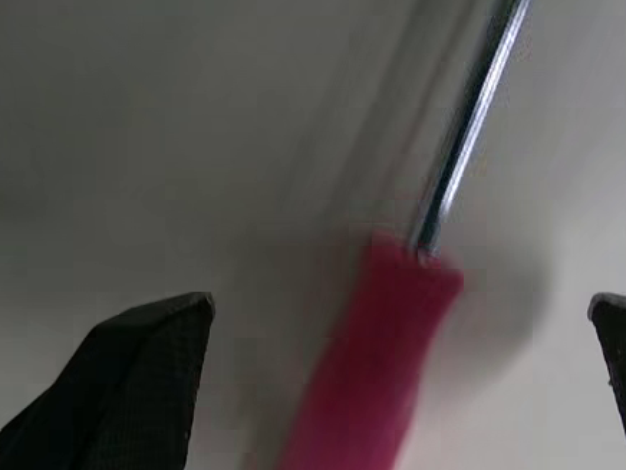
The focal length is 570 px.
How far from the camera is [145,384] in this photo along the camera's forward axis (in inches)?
2.82

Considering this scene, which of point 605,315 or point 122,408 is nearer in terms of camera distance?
point 122,408

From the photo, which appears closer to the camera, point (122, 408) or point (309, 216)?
point (122, 408)

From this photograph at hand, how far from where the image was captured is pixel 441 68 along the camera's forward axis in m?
0.10

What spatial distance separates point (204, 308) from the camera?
0.321 ft

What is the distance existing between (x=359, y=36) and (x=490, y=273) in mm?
48

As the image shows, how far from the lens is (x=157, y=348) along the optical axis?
0.08m

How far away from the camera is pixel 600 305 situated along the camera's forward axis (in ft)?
0.32

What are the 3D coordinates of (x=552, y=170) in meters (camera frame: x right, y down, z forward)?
(0.043, -0.012, 0.099)

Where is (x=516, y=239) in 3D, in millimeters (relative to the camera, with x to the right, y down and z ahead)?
(37, 1, 102)

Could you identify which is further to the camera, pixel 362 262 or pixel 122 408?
pixel 362 262

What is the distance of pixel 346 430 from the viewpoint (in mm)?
103

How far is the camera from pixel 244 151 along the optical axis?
102mm

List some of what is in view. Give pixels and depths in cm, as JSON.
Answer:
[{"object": "nut driver", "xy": [378, 371], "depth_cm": 10.2}]

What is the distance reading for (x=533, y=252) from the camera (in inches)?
4.02

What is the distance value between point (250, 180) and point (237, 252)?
13mm

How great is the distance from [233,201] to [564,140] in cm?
6.0
